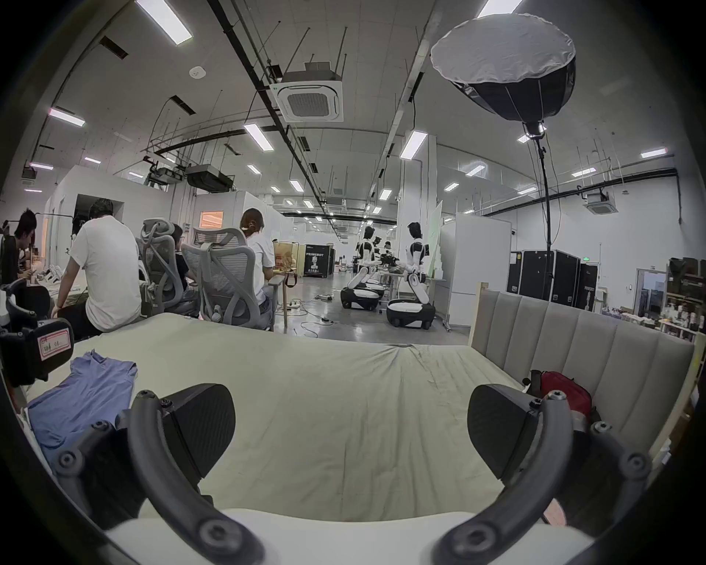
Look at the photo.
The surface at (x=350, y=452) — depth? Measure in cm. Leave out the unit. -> 37.3
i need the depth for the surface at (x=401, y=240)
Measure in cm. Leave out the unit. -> 567.6
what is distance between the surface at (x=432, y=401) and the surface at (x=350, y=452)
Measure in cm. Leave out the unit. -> 33.2
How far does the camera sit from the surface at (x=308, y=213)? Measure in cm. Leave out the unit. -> 738.3
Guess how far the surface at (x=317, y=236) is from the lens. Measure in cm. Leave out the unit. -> 743.7
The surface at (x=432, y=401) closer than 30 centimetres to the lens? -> no
